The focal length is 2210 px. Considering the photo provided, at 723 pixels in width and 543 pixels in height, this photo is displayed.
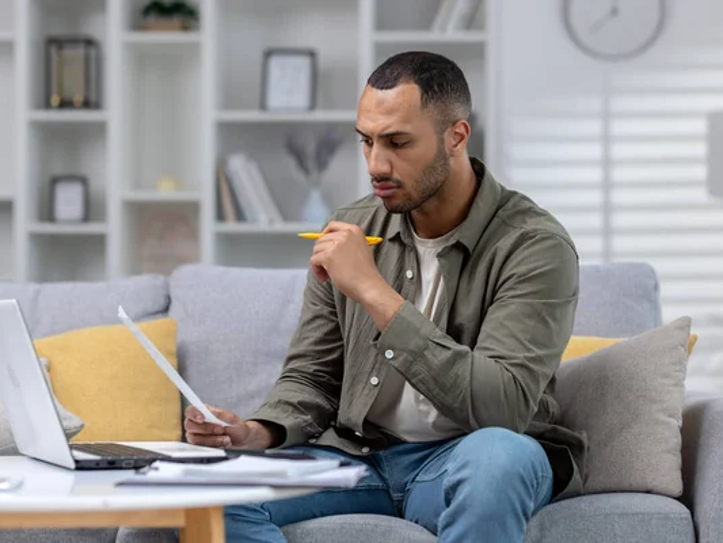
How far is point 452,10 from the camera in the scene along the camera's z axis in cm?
753

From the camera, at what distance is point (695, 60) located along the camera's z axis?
749cm

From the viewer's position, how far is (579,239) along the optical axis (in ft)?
24.5

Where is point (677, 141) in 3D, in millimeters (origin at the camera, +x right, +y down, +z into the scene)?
(1068, -438, 7457)

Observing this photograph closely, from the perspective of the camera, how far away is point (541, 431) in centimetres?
374

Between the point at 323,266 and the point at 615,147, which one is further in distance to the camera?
the point at 615,147

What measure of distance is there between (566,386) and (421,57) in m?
0.76

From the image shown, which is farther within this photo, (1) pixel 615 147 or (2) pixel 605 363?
(1) pixel 615 147

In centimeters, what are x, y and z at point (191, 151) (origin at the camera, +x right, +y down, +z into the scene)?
(-62, -44, 813)

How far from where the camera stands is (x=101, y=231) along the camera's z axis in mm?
7677

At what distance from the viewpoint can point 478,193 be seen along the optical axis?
387 cm

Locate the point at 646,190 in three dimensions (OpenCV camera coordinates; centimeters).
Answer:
(96, -27, 745)

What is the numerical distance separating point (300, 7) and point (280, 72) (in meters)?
0.34

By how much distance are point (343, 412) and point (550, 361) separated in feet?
1.51

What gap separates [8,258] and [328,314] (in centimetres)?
424

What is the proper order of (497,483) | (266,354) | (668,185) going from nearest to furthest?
(497,483), (266,354), (668,185)

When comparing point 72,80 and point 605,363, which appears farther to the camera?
point 72,80

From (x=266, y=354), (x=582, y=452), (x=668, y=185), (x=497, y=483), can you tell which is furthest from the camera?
(x=668, y=185)

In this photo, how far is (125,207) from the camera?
774 centimetres

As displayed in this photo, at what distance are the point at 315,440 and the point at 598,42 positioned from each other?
3876mm

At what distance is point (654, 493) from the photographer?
12.9 ft

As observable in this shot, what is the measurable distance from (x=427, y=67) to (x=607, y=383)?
0.74 metres

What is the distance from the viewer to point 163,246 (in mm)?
8025
